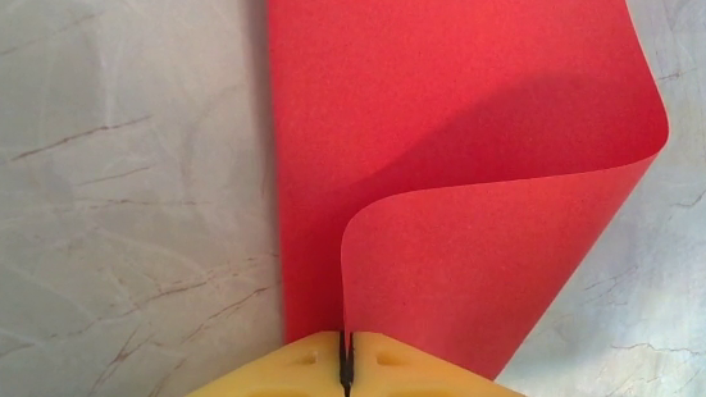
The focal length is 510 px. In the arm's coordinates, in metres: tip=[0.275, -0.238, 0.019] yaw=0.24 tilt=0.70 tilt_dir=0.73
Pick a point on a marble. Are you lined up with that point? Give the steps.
Marble: at (110, 281)
Spot straight below the gripper: (338, 354)
Gap right in the picture ~ -0.039 m
Gap up in the picture ~ 0.023 m
Picture right, in the arm's axes = (cos(yaw), sin(yaw)) = (cos(0.24), sin(0.24)) = (0.971, 0.238)
Picture up, in the arm's axes = (-sin(yaw), cos(yaw)) = (-0.238, 0.971)
Move = gap right * picture right + gap up * picture up = -0.039 * (0.971, 0.238) + 0.023 * (-0.238, 0.971) = (-0.043, 0.013) m
New position = tip + move = (0.275, -0.238) + (-0.043, 0.013) = (0.232, -0.225) m
Length of the move = sqrt((-0.043)**2 + 0.013**2) = 0.045 m
Lined up (within 0.02 m)? 0.045 >= 0.02, so no
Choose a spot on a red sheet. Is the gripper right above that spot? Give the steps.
Red sheet: at (469, 112)
Spot straight below the gripper: (338, 354)
Gap right in the picture ~ 0.032 m
Gap up in the picture ~ 0.045 m
Picture right, in the arm's axes = (cos(yaw), sin(yaw)) = (cos(0.24), sin(0.24)) = (0.971, 0.238)
Picture up, in the arm's axes = (-sin(yaw), cos(yaw)) = (-0.238, 0.971)
Move = gap right * picture right + gap up * picture up = 0.032 * (0.971, 0.238) + 0.045 * (-0.238, 0.971) = (0.020, 0.051) m
New position = tip + move = (0.275, -0.238) + (0.020, 0.051) = (0.295, -0.187) m
Length of the move = sqrt(0.020**2 + 0.051**2) = 0.055 m
Lined up (within 0.02 m)? 0.055 >= 0.02, so no
